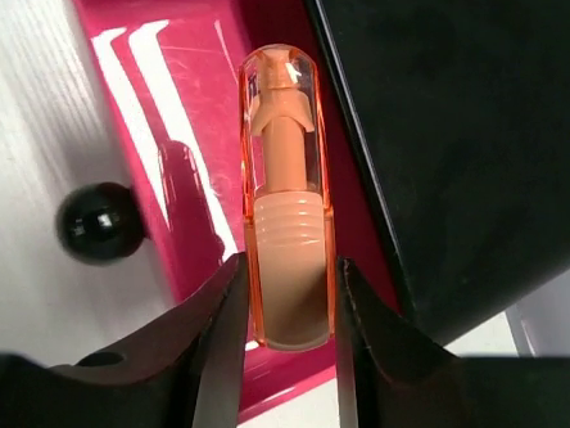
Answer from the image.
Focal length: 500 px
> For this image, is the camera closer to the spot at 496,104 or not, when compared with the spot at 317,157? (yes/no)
no
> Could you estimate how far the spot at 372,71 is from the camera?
7.2in
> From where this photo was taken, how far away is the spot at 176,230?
7.9in
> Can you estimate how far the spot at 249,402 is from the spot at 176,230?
2.9in
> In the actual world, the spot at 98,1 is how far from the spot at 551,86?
7.6in
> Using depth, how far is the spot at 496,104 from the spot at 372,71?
2.4in
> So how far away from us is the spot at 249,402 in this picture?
7.7in
